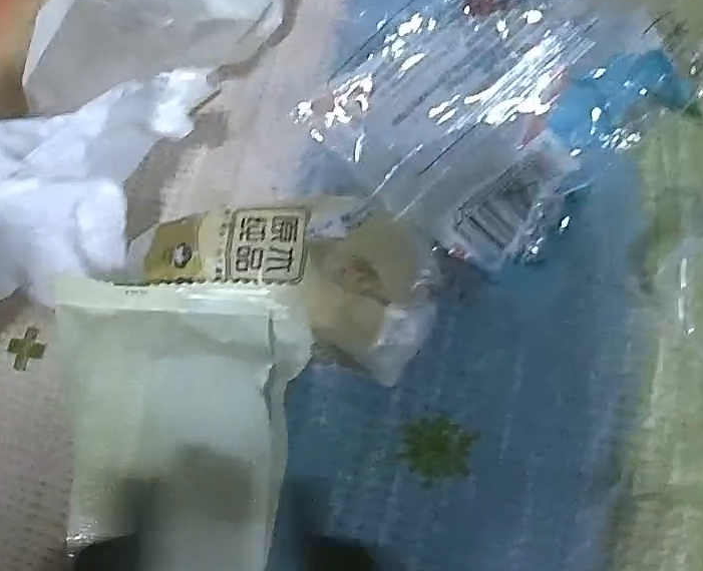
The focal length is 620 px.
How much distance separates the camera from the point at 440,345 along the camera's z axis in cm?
18.3

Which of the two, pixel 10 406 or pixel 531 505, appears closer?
pixel 531 505

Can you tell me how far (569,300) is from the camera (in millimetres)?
185

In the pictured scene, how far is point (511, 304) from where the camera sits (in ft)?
0.610

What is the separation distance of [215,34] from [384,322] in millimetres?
123

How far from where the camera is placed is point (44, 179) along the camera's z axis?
0.161 m

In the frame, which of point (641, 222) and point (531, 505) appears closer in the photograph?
point (531, 505)

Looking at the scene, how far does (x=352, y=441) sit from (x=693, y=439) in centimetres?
10.6

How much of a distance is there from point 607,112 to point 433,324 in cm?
8.7

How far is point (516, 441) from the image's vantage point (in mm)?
168

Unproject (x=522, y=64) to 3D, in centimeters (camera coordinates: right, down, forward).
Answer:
(5.5, -6.7, 17.6)

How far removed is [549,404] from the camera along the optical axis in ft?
0.564

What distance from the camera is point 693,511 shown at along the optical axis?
0.154 meters

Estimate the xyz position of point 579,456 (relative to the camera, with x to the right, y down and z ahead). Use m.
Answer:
(0.067, 0.046, 0.164)

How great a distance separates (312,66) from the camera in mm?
235

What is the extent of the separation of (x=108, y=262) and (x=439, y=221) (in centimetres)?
9.6

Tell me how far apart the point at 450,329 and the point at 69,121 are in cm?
12.8

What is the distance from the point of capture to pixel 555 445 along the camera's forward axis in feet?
0.547

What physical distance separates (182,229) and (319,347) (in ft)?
0.175

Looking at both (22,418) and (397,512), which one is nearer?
(397,512)

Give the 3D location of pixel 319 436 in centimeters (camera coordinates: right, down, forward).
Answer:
(-0.9, 4.3, 17.3)
